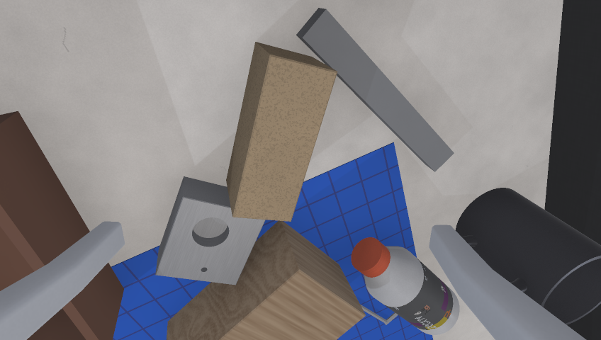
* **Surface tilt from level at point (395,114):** 0 degrees
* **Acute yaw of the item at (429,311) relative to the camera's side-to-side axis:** 48 degrees
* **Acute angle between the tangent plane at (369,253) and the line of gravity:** 0 degrees
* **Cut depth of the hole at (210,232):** 0.010m
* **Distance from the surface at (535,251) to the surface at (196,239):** 0.257m
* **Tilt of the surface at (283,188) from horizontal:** 0 degrees
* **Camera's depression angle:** 58 degrees
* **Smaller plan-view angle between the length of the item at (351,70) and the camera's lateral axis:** 43 degrees
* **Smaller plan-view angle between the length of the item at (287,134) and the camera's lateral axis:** 74 degrees
